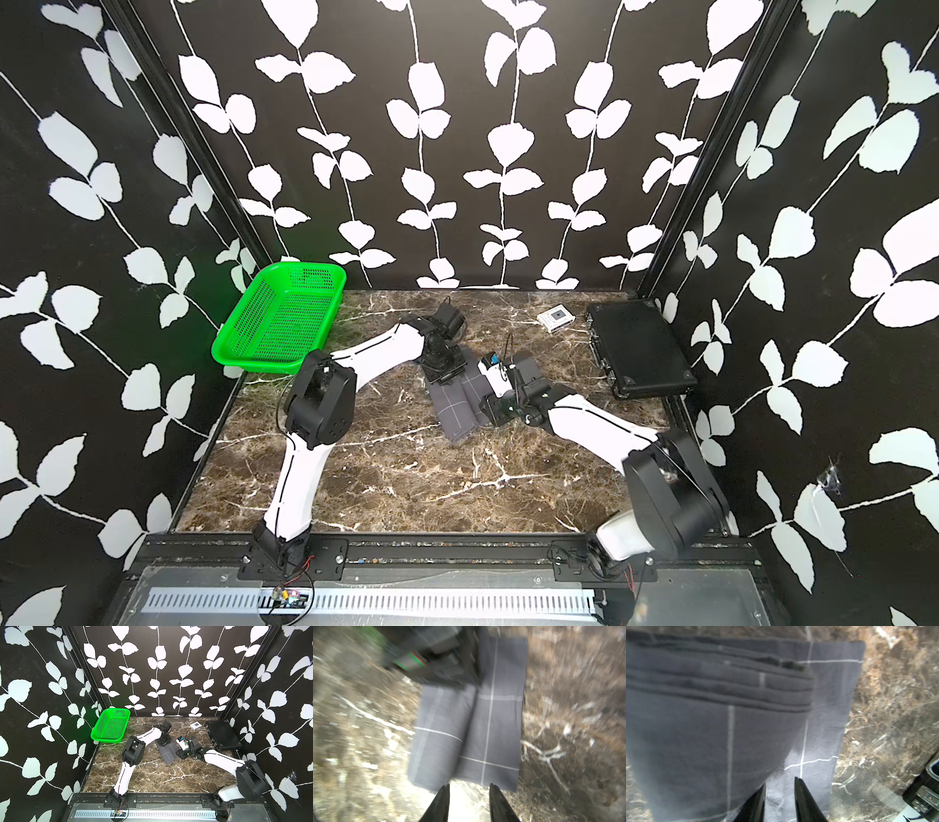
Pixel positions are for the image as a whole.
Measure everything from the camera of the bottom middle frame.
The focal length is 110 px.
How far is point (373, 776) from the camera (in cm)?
20.9
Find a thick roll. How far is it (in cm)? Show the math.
Pixel: (438, 736)
Edges: (415, 731), (462, 740)
Size in the image = sqrt((462 - 415)^2 + (740 - 731)^2) = 48 px
Physical size: about 6.7 cm
Depth = focal length * physical size / size in the image = 110 * 6.7 / 48 = 15.4 cm
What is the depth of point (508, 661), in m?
0.188
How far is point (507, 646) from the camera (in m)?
0.194
